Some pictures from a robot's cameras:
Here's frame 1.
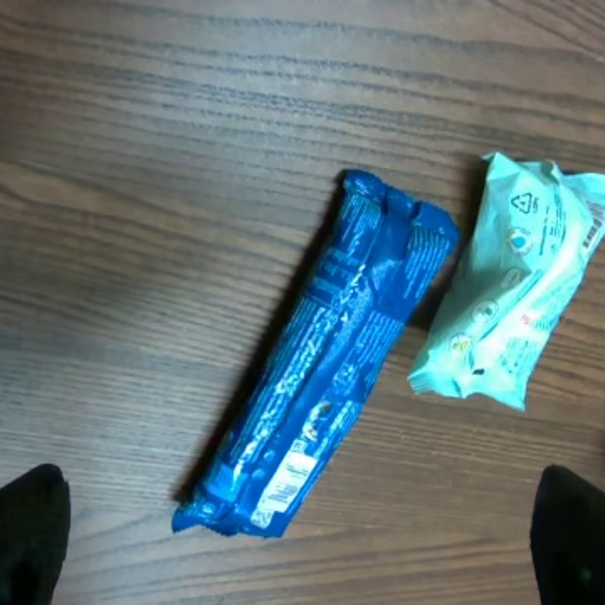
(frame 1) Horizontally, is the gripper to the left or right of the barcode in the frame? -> left
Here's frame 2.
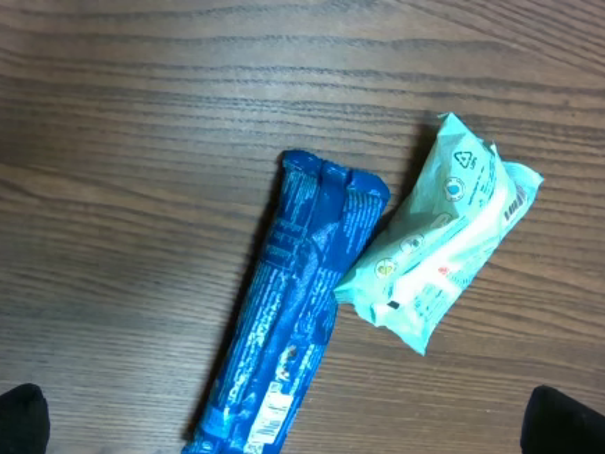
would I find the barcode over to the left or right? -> right
